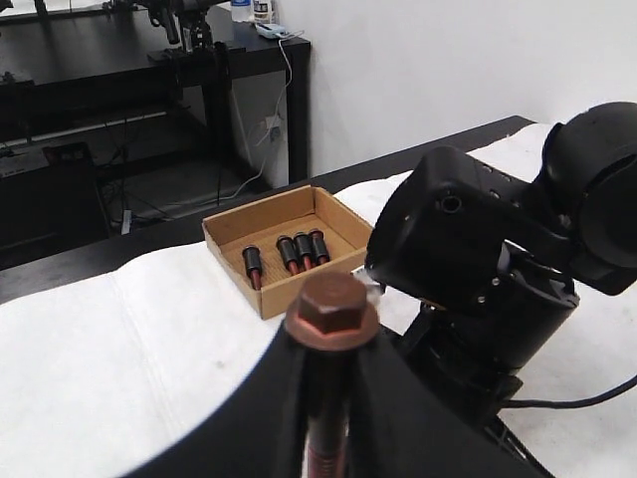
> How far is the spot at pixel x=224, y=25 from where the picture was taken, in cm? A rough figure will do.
The camera is 162 cm from the spot at pixel x=224, y=25.
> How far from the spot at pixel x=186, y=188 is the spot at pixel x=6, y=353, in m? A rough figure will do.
Approximately 1.65 m.
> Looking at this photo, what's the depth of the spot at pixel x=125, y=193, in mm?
Roughly 2026 mm from the viewpoint.
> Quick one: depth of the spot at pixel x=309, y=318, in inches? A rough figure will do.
Maybe 4 in.
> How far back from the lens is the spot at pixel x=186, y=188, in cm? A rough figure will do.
That's 206 cm.
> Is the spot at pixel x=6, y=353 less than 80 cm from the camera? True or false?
True
